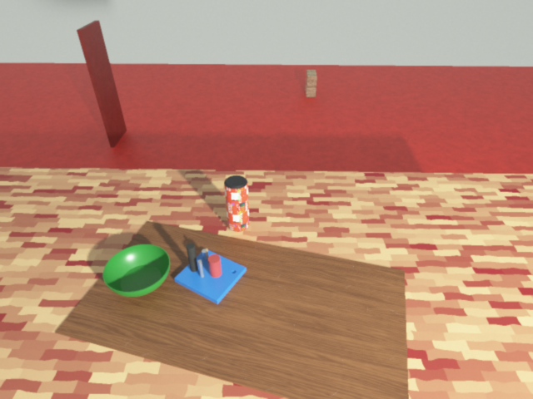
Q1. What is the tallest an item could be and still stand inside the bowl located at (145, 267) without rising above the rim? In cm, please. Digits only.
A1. 3.9

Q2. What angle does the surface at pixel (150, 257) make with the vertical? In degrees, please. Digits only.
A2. 38

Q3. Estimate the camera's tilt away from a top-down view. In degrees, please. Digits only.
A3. 53

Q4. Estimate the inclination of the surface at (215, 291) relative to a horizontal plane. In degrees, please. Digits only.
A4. 0

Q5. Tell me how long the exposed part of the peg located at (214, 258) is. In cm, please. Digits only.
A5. 4.4

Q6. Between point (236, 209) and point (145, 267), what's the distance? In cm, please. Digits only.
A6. 23.4

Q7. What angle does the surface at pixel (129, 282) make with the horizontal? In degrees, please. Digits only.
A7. 0

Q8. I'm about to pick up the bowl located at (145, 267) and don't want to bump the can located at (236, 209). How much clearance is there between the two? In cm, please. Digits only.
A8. 17.0

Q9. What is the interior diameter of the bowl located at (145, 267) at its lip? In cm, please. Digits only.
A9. 12.6

